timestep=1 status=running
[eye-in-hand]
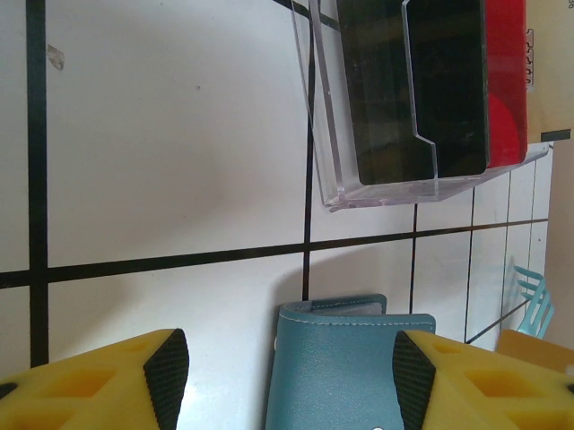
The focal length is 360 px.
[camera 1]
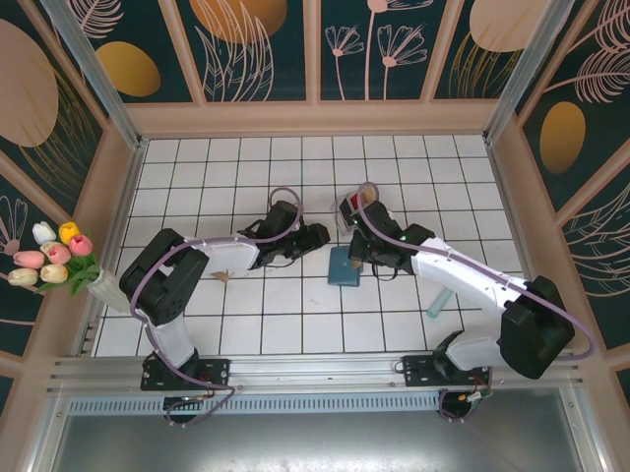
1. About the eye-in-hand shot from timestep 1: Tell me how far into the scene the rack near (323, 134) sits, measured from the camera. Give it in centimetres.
Somewhere near 16 centimetres.
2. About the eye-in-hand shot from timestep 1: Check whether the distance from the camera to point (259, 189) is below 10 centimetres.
no
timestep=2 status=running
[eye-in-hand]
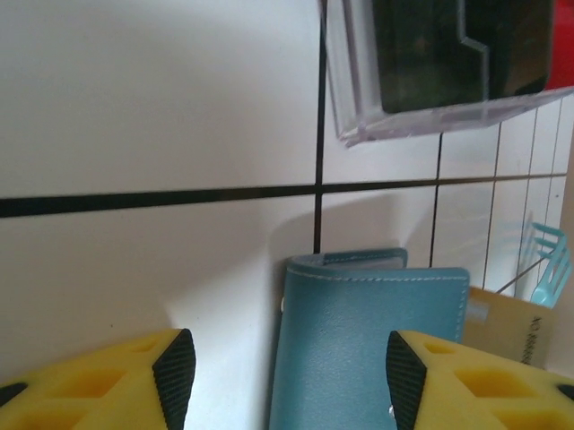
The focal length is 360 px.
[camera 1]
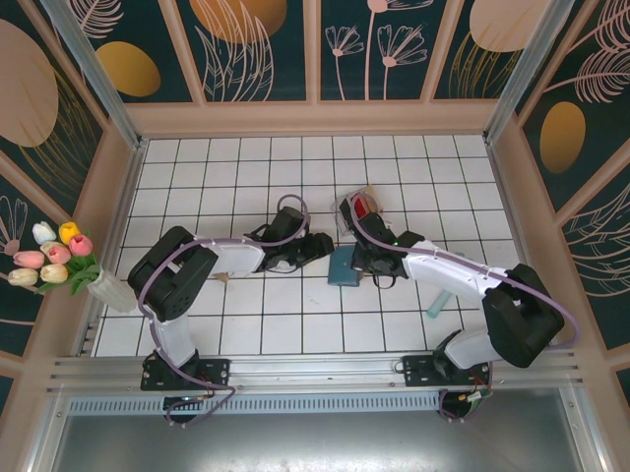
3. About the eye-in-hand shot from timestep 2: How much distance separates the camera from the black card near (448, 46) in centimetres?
I'd say 12 centimetres.
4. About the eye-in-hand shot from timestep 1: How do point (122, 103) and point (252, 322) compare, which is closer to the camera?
Point (122, 103) sits closer.
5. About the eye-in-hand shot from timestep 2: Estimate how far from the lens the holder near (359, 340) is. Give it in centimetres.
That's 12 centimetres.
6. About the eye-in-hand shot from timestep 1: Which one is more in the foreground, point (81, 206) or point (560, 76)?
That would be point (81, 206).
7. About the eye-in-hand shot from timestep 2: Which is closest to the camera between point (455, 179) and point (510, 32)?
Point (510, 32) is nearer the lens.
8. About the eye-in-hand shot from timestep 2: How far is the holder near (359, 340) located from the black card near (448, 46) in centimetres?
Straight line: 10 centimetres.
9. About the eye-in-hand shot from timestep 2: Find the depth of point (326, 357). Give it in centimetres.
It's roughly 11 centimetres from the lens.
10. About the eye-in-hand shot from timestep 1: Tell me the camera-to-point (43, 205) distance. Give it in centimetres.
Roughly 9 centimetres from the viewpoint.
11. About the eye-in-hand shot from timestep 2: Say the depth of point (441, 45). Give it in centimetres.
About 12 centimetres from the camera.
